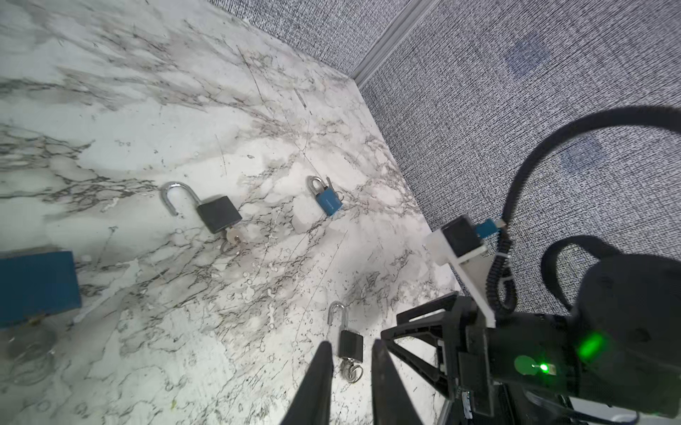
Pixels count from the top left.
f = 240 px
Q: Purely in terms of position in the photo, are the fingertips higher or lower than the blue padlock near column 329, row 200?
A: In the photo, the fingertips appear lower than the blue padlock near column 329, row 200.
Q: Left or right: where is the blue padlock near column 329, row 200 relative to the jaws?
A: It's left for the blue padlock near column 329, row 200.
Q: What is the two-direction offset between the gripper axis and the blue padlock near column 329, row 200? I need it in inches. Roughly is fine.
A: Shift 1 inch left and 2 inches down.
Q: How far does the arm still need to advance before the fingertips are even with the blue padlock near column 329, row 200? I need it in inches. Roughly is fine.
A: Around 11 inches to go.
